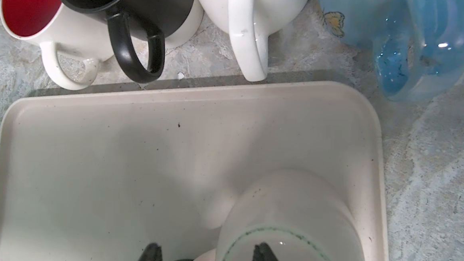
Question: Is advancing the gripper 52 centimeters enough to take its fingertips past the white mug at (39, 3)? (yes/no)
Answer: Yes

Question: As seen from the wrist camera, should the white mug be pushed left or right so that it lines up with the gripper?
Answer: Right

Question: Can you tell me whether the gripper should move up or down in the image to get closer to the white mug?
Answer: Up

